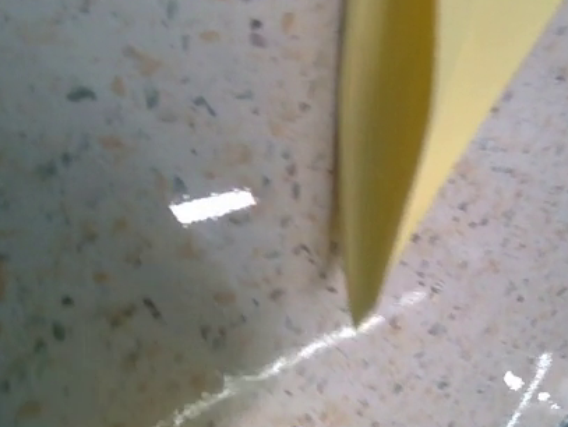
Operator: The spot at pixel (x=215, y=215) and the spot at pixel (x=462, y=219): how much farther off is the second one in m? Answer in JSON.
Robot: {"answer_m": 0.043}
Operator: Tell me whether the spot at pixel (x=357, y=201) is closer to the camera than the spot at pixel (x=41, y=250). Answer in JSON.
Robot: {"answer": false}
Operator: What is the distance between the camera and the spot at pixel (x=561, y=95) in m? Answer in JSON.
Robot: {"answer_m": 0.134}
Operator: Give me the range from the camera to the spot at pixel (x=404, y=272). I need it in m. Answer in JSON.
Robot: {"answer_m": 0.117}
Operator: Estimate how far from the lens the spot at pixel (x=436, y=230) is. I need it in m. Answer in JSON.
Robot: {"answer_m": 0.119}
